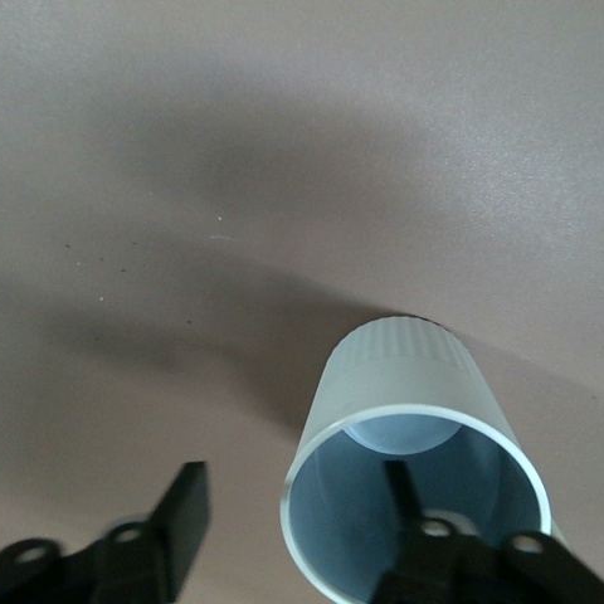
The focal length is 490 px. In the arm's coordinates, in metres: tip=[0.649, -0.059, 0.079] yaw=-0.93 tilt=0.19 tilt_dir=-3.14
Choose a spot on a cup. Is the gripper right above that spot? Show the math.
Cup: pixel (408, 378)
Going straight down, the gripper lands at: (295, 481)
Error right in the picture ≈ 0.037 m
Error up in the picture ≈ 0.036 m
Picture right, in the arm's axes = (cos(yaw), sin(yaw)) = (cos(-0.93), sin(-0.93)) = (0.598, -0.802)
Picture up, in the arm's axes = (-sin(yaw), cos(yaw)) = (0.802, 0.598)
Move = error right * picture right + error up * picture up = 0.037 * (0.598, -0.802) + 0.036 * (0.802, 0.598) = (0.051, -0.008) m
Target = tip + move = (0.649, -0.059) + (0.051, -0.008) = (0.700, -0.067) m
Length of the move = sqrt(0.051^2 + (-0.008)^2) = 0.052 m
Lined up (within 0.02 m)? 0.052 >= 0.02, so no
